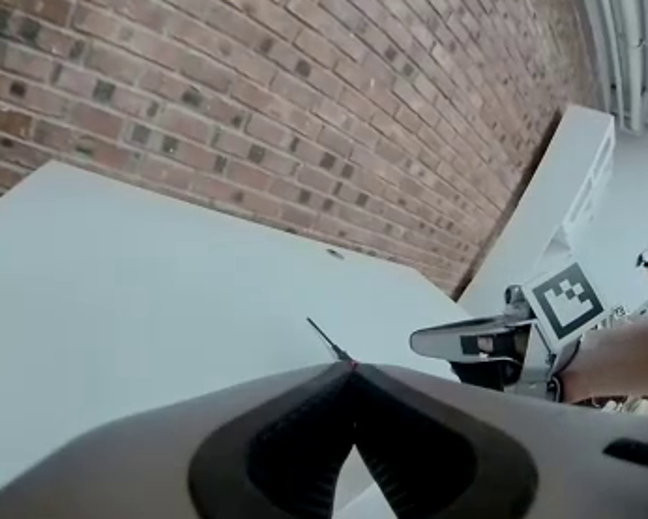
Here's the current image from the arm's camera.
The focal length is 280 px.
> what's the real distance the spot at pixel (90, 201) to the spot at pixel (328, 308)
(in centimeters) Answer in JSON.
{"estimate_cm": 48.5}
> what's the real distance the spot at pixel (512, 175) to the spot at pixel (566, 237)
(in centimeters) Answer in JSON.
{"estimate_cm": 54.2}
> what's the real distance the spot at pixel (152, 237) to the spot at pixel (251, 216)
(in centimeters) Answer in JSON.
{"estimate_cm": 31.9}
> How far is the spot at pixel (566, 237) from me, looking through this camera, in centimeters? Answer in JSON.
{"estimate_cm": 131.6}
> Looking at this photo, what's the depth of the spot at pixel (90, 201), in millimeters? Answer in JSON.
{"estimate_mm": 431}
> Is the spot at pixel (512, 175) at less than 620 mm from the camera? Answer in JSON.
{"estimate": false}
